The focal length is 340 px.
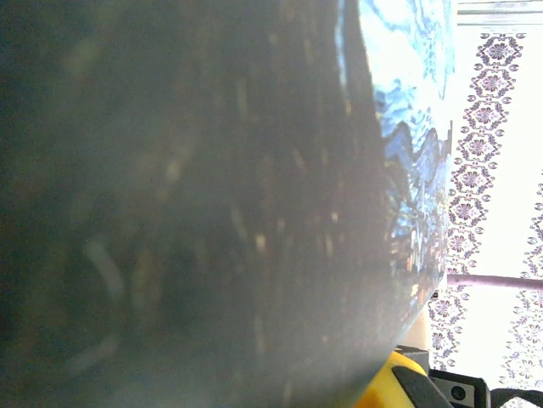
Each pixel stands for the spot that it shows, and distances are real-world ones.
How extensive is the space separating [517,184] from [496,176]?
34 millimetres

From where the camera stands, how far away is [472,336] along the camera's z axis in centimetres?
57.6

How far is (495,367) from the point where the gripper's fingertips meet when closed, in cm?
65.2

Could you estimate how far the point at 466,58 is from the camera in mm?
622

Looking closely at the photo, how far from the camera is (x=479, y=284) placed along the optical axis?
57.9 centimetres

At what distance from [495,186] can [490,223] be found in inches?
2.64

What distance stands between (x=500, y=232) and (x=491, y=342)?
0.618 feet

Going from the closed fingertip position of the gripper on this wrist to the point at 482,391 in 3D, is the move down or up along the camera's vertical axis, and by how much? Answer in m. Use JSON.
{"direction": "down", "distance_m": 0.050}

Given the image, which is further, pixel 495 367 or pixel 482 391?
pixel 495 367

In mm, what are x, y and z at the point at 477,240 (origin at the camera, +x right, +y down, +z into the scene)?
(376, 59, 588)

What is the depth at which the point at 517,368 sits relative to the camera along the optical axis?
0.549 meters

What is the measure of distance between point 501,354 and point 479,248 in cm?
18.0

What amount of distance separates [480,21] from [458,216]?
0.359 meters

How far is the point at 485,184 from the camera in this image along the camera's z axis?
0.592m

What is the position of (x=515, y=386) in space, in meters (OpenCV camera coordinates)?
(0.413, 0.296, 0.547)

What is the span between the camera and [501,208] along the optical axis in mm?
580

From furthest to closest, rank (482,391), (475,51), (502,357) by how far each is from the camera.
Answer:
1. (475,51)
2. (502,357)
3. (482,391)

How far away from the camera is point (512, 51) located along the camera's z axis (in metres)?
0.595

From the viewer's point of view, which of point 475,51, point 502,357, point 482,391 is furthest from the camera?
point 475,51

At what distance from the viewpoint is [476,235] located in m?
0.589

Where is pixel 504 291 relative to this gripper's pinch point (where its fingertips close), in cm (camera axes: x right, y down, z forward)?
(40.9, 11.2, 47.3)

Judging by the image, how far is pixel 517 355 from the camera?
551 millimetres

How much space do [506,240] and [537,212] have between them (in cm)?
6.7

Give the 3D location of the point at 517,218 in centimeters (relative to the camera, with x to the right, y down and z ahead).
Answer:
(43.5, 2.1, 57.0)

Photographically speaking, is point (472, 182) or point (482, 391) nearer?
point (482, 391)

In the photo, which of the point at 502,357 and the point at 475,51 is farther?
the point at 475,51
